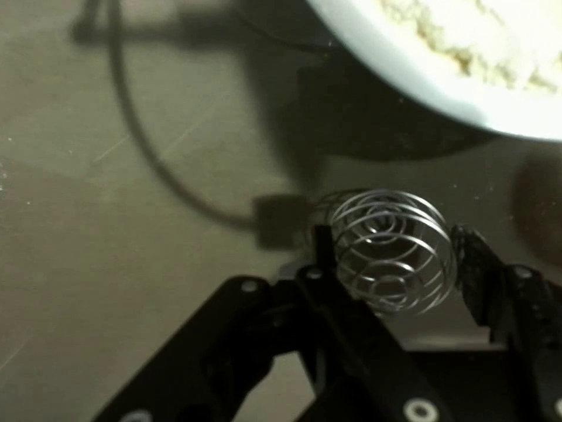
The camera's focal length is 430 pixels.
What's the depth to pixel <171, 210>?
8.5 in
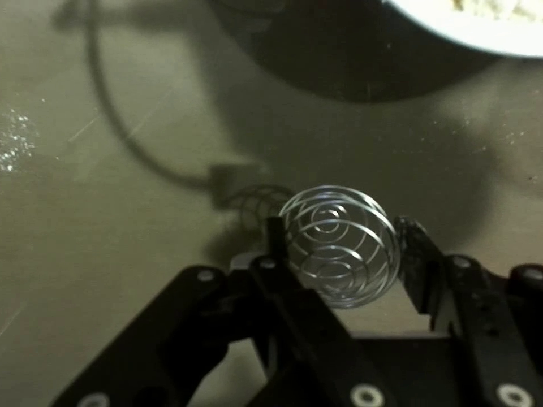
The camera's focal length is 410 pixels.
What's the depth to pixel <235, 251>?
10.5 in
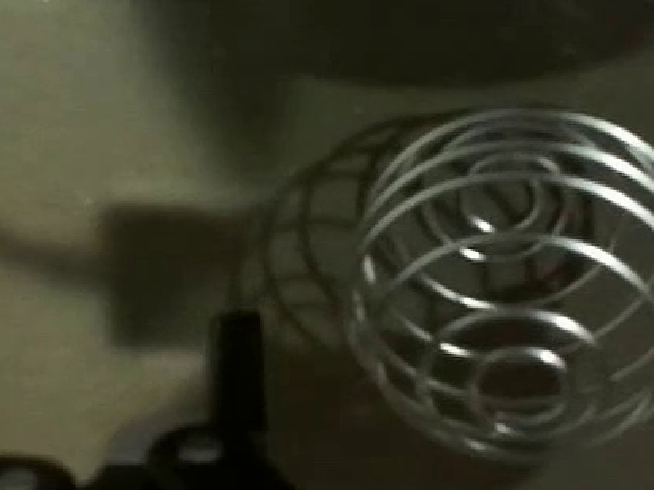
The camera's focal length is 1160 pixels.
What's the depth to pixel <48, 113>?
7.7 in
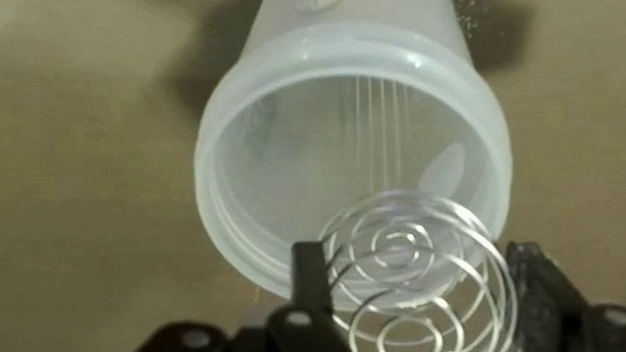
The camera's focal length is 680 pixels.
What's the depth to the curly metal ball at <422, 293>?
8.3 in
